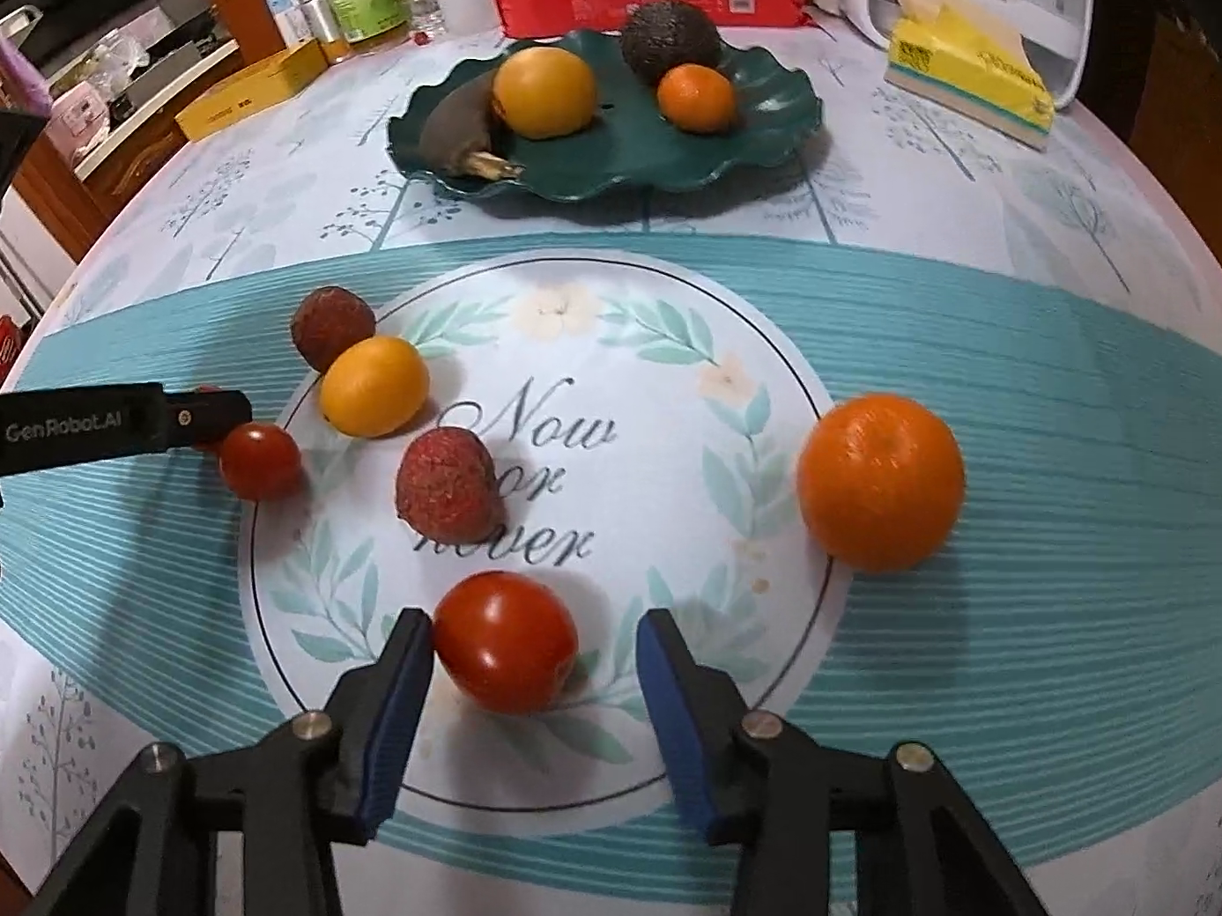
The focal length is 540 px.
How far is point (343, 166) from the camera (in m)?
0.294
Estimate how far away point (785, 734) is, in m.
0.071
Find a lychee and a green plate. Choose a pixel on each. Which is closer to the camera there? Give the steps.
Lychee: pixel (443, 486), depth ≈ 13.5 cm
Green plate: pixel (760, 131), depth ≈ 20.8 cm
Compare the depths: 13.5 < 20.8
Closer to the camera: lychee
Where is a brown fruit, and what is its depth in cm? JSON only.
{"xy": [331, 327], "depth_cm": 17.8}
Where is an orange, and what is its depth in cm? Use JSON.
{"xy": [880, 482], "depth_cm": 10.3}
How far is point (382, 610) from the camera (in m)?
0.150
